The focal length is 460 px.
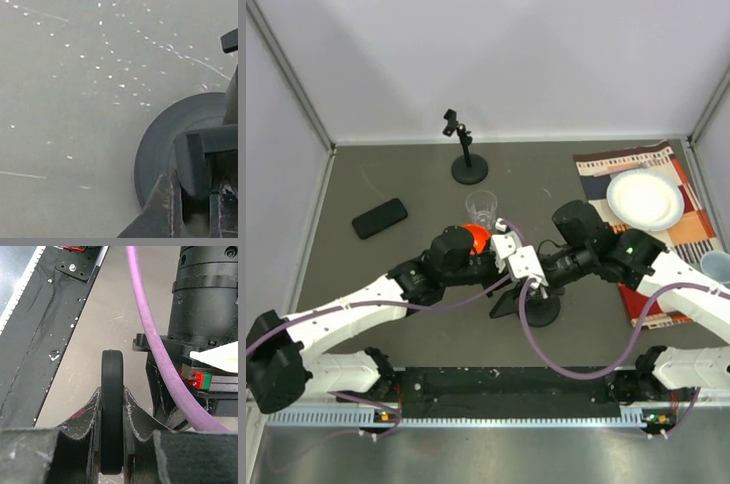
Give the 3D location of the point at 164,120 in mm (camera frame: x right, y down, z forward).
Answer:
(32, 1, 322)

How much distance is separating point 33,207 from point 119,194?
58 mm

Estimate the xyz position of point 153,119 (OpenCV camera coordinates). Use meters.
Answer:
(0.025, 0.000, 0.335)

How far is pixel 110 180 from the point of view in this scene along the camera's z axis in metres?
0.326

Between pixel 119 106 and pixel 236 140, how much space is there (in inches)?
8.68

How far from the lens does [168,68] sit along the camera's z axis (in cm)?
34.6

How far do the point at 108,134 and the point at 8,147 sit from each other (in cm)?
7.1

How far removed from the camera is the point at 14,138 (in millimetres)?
346

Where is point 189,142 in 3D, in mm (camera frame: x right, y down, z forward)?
(20, 7, 126)

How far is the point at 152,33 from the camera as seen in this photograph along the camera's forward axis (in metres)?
0.357

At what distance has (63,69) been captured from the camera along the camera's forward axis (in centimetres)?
35.8

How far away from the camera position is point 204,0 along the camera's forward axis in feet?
1.180

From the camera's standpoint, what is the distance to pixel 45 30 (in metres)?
0.370

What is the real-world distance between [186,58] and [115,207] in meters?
0.121

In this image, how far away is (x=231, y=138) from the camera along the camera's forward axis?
0.125 meters

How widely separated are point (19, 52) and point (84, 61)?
0.050 metres

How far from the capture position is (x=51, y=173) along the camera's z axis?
0.334 metres

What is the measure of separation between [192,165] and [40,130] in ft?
0.764
